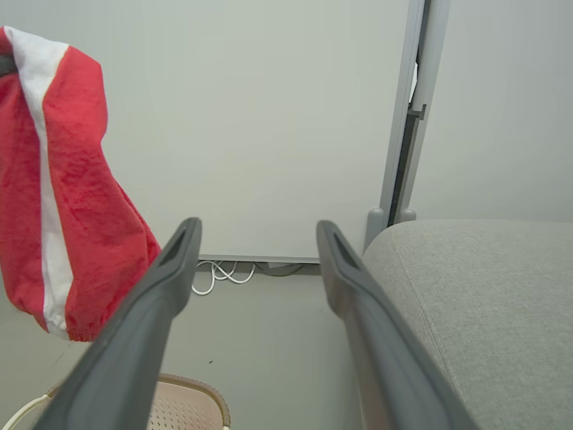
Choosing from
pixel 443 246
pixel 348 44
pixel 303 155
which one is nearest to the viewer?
pixel 443 246

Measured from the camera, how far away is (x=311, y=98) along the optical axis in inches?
26.26

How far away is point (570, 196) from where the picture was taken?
0.753 meters

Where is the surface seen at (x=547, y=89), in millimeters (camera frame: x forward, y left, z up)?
(640, -558, 269)

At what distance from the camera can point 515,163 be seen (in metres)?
0.723

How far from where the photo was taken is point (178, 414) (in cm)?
45.5

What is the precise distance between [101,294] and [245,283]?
0.698 meters

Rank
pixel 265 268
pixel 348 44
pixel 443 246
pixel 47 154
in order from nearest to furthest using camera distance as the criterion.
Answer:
pixel 47 154
pixel 443 246
pixel 348 44
pixel 265 268

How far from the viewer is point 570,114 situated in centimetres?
66.2

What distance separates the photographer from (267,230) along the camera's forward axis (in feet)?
2.721

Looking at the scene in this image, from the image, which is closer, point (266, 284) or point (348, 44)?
point (348, 44)

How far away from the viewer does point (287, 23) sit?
59.9cm

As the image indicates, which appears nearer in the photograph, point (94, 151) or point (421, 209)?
point (94, 151)

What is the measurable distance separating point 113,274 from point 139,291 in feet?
0.508

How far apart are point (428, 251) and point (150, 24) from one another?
70.0 centimetres

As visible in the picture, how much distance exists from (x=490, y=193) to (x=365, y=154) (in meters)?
0.333

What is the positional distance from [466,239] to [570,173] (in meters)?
0.538

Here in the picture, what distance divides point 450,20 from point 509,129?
0.280 m

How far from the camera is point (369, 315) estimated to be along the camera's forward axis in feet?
0.229

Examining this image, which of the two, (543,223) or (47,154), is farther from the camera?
(543,223)

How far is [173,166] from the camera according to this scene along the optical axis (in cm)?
74.6

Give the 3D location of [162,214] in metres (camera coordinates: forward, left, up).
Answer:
(0.812, 0.357, 0.002)

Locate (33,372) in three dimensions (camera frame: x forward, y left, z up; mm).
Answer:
(586, 562, -354)
